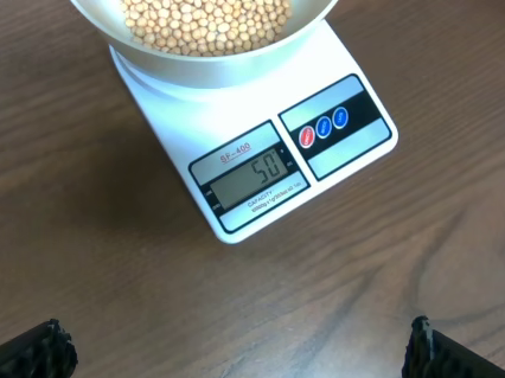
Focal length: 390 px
**Question:** Do you know how wide the display at (264, 170) is? (Unit: cm)
**Answer:** 2.0

